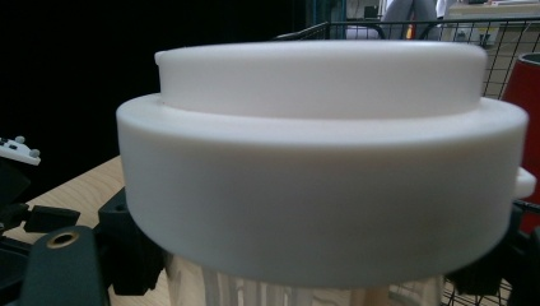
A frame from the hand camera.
depth check: the spot at <71, 212> vs the spot at <508, 93>, which is farther
The spot at <71, 212>.
From this vantage point, how far off is the spot at <452, 14>?
~1.25 m.
Which has more distance from the camera: the spot at <283, 24> or the spot at <41, 208>?
The spot at <283, 24>.
What's the range from the camera to the spot at <224, 28>?
~1.40 m.
How far away from the viewer does the spot at <255, 28> sit?
~1.40 m.
